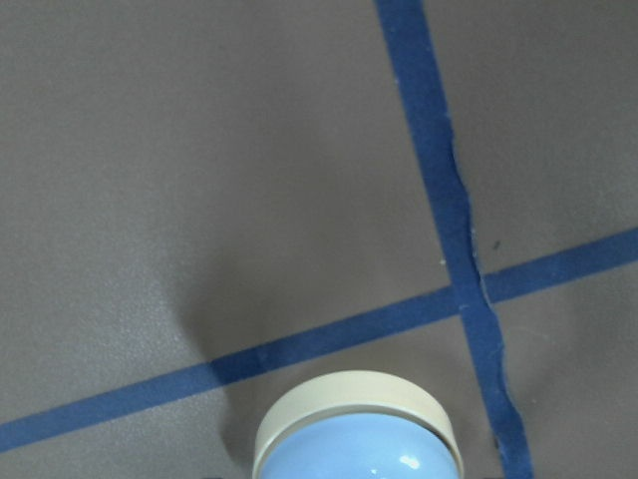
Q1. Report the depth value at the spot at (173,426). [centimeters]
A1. Roughly 16.3 cm.

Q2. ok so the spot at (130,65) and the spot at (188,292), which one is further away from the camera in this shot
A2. The more distant is the spot at (188,292).

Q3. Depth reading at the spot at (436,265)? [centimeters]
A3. It's 14.3 cm away.

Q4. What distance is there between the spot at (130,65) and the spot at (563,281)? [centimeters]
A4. That's roughly 14.1 cm.

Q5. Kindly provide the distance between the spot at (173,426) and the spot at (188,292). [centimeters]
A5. Straight line: 5.3 cm.

